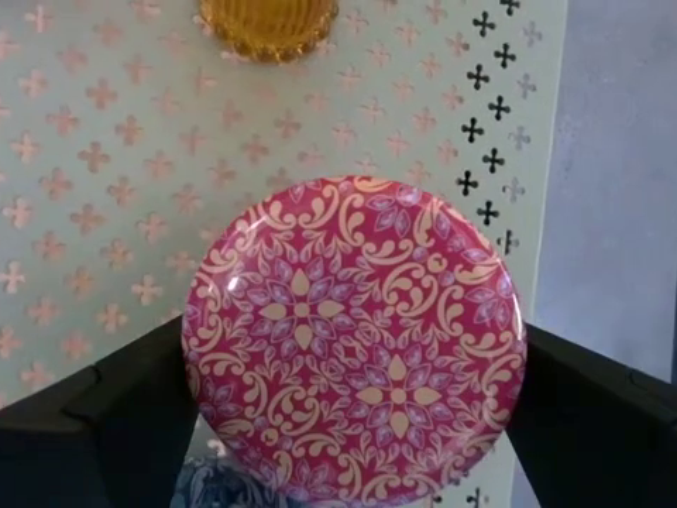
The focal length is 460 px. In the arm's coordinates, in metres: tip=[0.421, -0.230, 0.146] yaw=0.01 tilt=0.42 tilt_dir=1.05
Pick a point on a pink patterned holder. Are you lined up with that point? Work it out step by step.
Pink patterned holder: at (354, 339)
Going straight down, the gripper lands at: (350, 330)
Offset right in the picture ≈ -0.010 m
Offset up in the picture ≈ 0.004 m
Picture right, in the arm's axes = (cos(yaw), sin(yaw)) = (cos(0.01), sin(0.01)) = (1.000, 0.010)
Picture up, in the arm's axes = (-sin(yaw), cos(yaw)) = (-0.010, 1.000)
Move = offset right * picture right + offset up * picture up = -0.010 * (1.000, 0.010) + 0.004 * (-0.010, 1.000) = (-0.010, 0.004) m
Goal = tip + move = (0.421, -0.230) + (-0.010, 0.004) = (0.411, -0.226) m
Distance to move = sqrt((-0.010)^2 + 0.004^2) = 0.011 m
Lined up (within 0.02 m)? 0.011 < 0.02, so yes
